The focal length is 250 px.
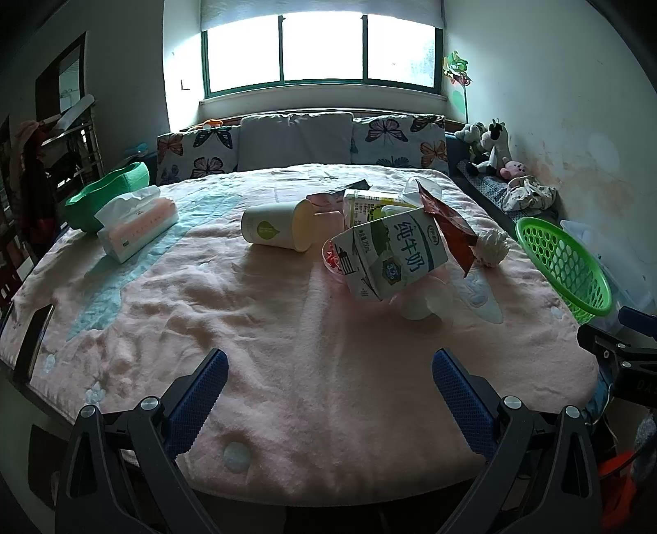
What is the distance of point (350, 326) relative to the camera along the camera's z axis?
0.237 m

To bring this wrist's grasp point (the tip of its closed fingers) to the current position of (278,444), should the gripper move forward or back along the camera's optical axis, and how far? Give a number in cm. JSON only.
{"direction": "forward", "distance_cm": 2.0}

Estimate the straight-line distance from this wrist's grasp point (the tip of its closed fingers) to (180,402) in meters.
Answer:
0.080

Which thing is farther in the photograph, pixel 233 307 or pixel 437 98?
pixel 437 98

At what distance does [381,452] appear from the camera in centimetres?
14.6

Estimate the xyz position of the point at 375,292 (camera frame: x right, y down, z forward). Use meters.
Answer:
(0.039, 0.011, 0.203)

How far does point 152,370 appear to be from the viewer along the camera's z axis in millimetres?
190

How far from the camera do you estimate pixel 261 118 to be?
3.604ft

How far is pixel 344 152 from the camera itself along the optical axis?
45.62 inches

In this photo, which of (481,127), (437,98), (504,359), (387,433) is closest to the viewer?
(387,433)

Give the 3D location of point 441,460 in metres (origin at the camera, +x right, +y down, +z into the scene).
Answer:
(0.083, 0.133, 0.136)

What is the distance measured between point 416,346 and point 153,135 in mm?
1857

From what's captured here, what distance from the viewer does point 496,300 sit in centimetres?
25.9

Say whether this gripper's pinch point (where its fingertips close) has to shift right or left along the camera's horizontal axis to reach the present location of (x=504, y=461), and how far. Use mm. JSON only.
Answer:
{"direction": "right", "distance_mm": 45}

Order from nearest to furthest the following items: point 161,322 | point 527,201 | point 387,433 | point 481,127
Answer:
point 387,433, point 161,322, point 527,201, point 481,127

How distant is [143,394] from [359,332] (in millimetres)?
218

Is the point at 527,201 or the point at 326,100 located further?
the point at 326,100

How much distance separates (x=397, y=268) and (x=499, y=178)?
1.321 meters

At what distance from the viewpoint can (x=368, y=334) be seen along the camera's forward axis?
230mm

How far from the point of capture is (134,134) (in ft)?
3.690

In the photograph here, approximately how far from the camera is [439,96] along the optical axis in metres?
1.560

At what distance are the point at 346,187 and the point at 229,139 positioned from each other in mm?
1078

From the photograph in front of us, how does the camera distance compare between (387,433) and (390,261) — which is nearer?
(387,433)

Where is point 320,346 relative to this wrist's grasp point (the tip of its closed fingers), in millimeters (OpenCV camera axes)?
(-6, 25, 90)

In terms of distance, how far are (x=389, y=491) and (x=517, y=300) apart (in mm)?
267

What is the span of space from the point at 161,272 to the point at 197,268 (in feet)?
0.213

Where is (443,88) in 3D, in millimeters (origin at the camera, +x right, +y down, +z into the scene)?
(995, -1650, 1543)
